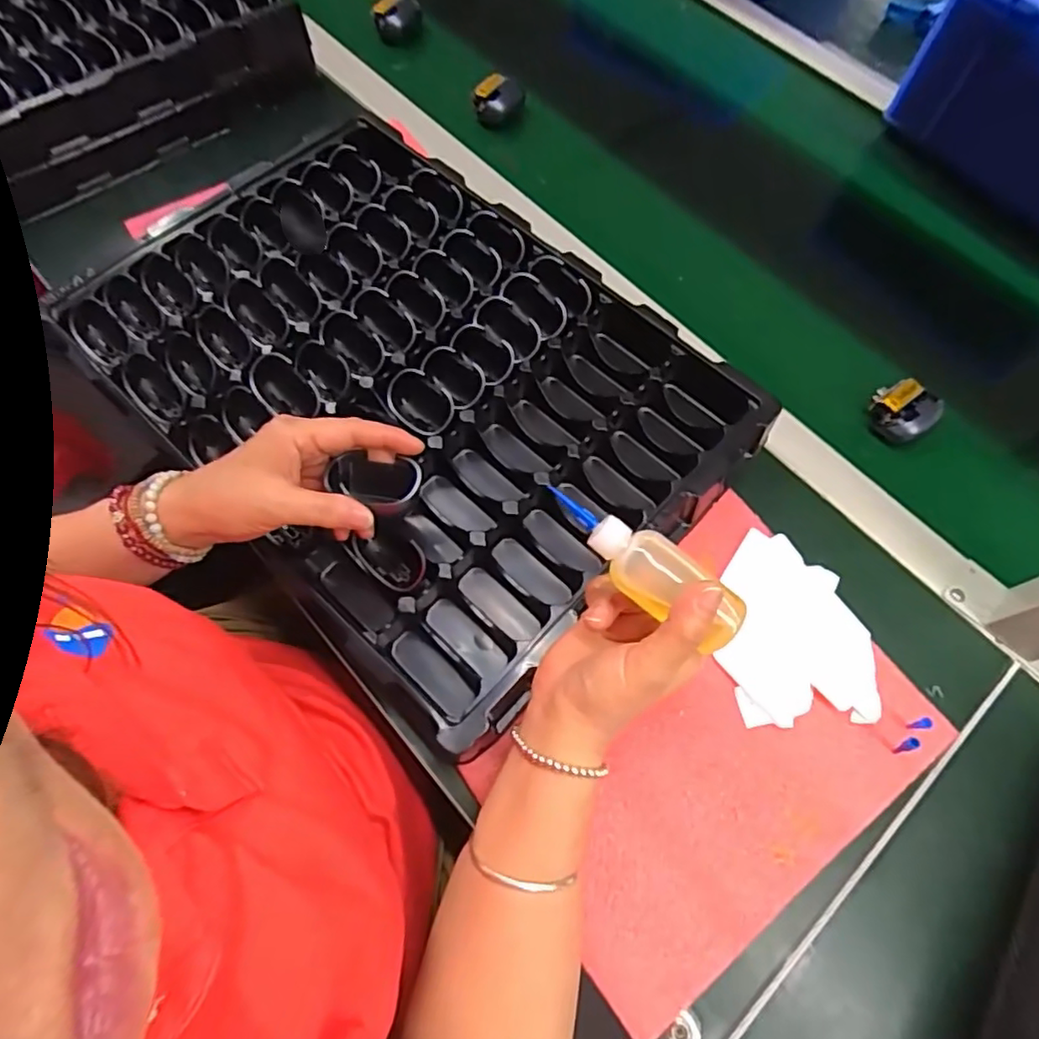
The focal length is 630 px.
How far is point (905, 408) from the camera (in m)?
0.49
